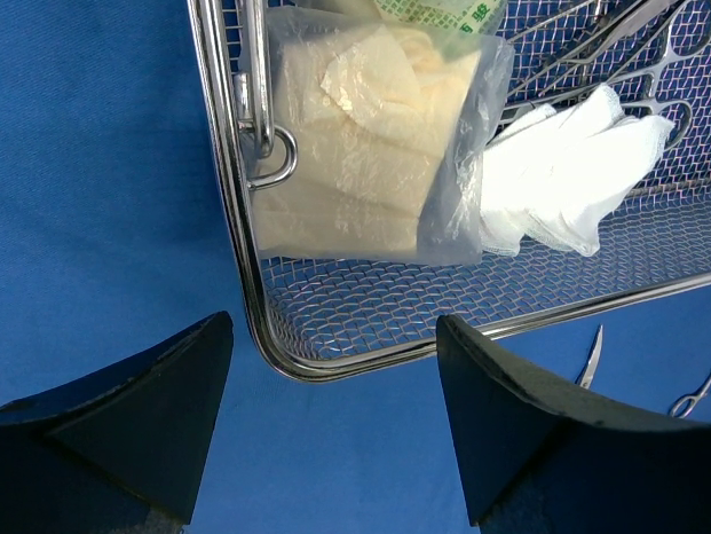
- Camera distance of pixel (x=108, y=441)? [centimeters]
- Approximately 7.4 centimeters.
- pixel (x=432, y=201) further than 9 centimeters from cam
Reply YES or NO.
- YES
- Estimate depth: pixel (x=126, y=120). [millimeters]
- Looks like 152 millimeters.
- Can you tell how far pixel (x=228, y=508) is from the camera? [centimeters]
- That's 25.6 centimeters.
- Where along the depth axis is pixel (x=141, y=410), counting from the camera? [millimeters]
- About 85 millimeters.
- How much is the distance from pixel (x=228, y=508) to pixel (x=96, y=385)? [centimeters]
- Somewhere around 20.8 centimeters.
